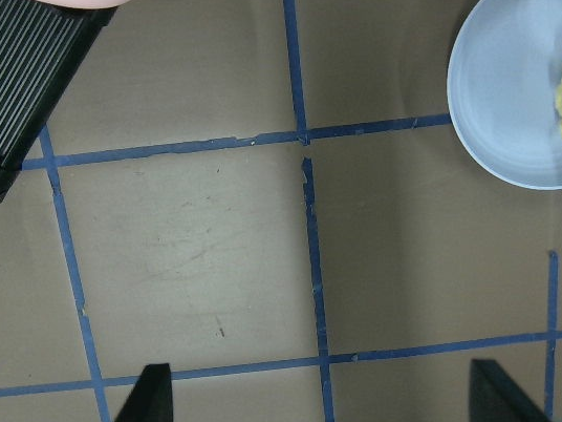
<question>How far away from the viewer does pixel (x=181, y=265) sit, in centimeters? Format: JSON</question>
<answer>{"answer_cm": 48.6}</answer>
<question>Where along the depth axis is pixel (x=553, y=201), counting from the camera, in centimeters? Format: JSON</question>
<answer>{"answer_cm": 47.7}</answer>
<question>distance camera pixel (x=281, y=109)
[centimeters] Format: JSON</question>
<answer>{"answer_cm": 44.7}</answer>
